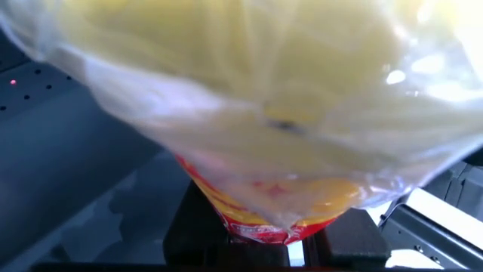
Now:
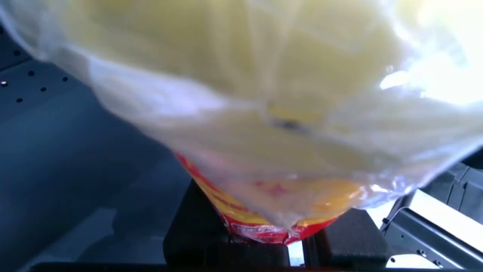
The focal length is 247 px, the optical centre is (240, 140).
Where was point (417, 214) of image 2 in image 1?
[414, 210]
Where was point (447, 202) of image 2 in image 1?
[445, 198]
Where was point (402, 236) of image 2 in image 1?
[399, 232]
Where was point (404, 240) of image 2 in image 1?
[401, 236]
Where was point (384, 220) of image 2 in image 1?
[382, 216]
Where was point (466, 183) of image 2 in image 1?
[464, 180]
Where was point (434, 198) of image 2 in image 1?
[432, 195]
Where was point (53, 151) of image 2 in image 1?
[56, 144]
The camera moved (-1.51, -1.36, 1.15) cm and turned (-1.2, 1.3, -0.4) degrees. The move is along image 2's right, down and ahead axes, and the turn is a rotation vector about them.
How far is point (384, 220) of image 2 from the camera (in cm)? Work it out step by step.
In image 1: (382, 216)
Lens distortion: small
With the camera's turn undone = (382, 216) rotated by (1.2, -1.3, 0.4) degrees = (373, 210)
Disparity in x = 373 - 384 = -11 px
Pixels from centre = 373 - 240 = 133 px
Depth = (focal length * move right - pixels from centre * move ahead) / disparity = (247 * (-1.51) - 133 * 1.15) / (-11) = (-372.97 - 152.95) / (-11) = -525.92 / (-11) = 47.8 cm
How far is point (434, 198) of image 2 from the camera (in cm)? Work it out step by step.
In image 1: (432, 195)
Lens distortion: small
With the camera's turn undone = (432, 195) rotated by (1.2, -1.3, 0.4) degrees = (422, 190)
Disparity in x = 422 - 434 = -12 px
Pixels from centre = 422 - 240 = 182 px
Depth = (focal length * move right - pixels from centre * move ahead) / disparity = (247 * (-1.51) - 182 * 1.15) / (-12) = (-372.97 - 209.3) / (-12) = -582.27 / (-12) = 48.5 cm
